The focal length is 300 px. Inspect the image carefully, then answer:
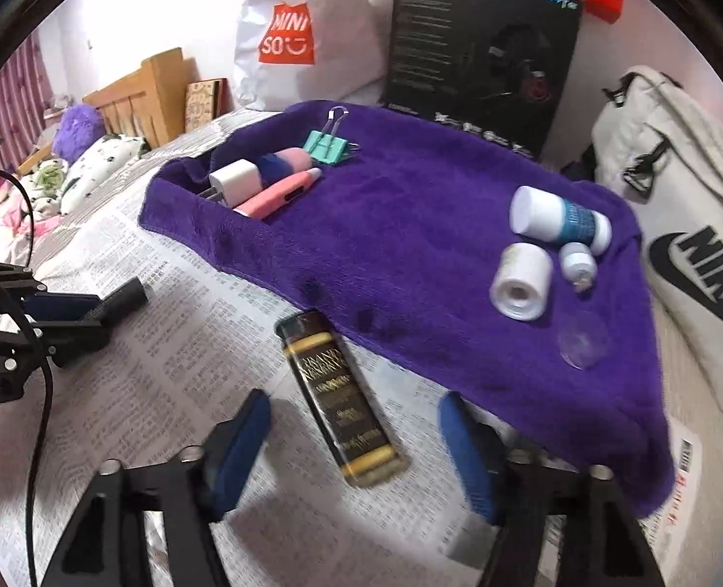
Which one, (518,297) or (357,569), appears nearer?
(357,569)

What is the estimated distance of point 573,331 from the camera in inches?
5.63

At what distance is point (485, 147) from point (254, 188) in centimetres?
19.5

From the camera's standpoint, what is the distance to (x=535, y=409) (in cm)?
9.7

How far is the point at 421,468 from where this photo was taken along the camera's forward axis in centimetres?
10.4

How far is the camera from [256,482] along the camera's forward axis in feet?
0.313

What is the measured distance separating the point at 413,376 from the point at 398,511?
0.060 meters

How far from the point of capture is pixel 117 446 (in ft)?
0.297

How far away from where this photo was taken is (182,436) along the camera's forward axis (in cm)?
10.3

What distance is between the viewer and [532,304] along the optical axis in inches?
5.32

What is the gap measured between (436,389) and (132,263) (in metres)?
0.210

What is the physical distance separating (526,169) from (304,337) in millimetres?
229

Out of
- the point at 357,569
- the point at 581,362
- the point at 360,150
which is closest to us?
the point at 357,569

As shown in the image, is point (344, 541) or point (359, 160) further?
point (359, 160)

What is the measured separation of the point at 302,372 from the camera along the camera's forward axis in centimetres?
11.8

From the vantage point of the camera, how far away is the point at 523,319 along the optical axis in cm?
14.3

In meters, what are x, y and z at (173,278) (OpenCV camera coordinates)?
(-0.116, -0.012, 0.161)

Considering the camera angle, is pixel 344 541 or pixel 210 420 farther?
pixel 210 420

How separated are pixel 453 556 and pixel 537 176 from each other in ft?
0.885

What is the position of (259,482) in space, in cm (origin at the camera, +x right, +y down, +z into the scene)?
(-4.0, 7.3, 9.6)

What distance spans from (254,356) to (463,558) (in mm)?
128

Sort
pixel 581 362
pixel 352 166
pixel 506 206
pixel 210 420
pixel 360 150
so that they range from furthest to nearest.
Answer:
pixel 360 150
pixel 352 166
pixel 506 206
pixel 581 362
pixel 210 420

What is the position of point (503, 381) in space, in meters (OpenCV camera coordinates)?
(0.053, 0.032, 0.099)
